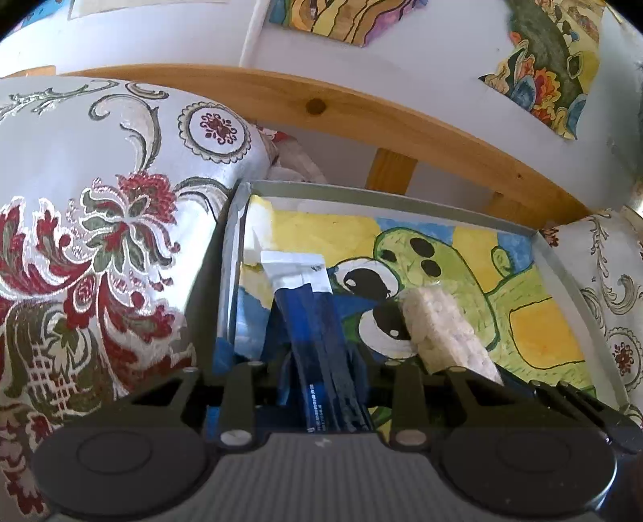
Work out which of the tray @ (559, 273) and the flowered cushion @ (101, 241) is closer to the camera.

the flowered cushion

depth from camera for the spot at (263, 341)
A rough figure will do.

approx. 16 centimeters

How far is the flowered cushion @ (101, 241) away from the tray @ (559, 273)? A rough figure will do.

approx. 42 centimeters

Let me know the depth of the spot at (451, 317). A rough figure will do.

approx. 18 centimeters

Report the depth value at the spot at (317, 208). A rough figure will do.

approx. 24 centimeters

Now find how far the spot at (177, 117) is from the spot at (317, 208). A rough figure will do.

approx. 14 centimeters

Work out how far the spot at (322, 368) is from the camera's viewpoint. A rough figure will do.

approx. 13 centimeters

Give me the range from the camera to the spot at (385, 161). A rough figure will do.

approx. 31 centimeters

